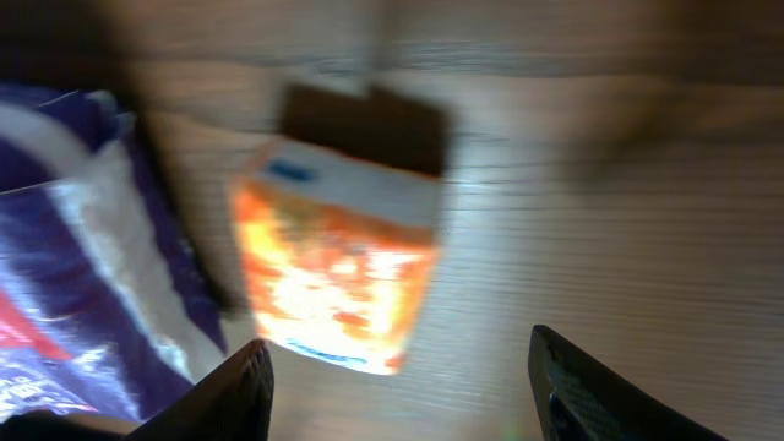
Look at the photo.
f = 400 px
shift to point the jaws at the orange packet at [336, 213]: Left: 12 mm; up: 34 mm.
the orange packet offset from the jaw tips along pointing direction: 13 mm.
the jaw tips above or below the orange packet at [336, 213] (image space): Below.
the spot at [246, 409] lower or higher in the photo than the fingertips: Lower.
